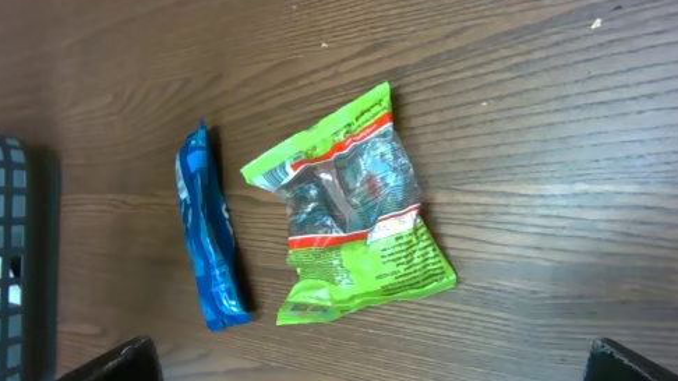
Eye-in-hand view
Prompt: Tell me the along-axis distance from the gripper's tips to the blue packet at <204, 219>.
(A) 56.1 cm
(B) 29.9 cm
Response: B

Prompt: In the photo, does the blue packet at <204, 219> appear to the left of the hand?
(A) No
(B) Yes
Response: B

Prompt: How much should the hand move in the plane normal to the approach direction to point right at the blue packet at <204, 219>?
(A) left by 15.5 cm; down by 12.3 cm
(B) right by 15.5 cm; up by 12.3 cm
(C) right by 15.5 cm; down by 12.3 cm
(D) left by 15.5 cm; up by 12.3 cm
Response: A

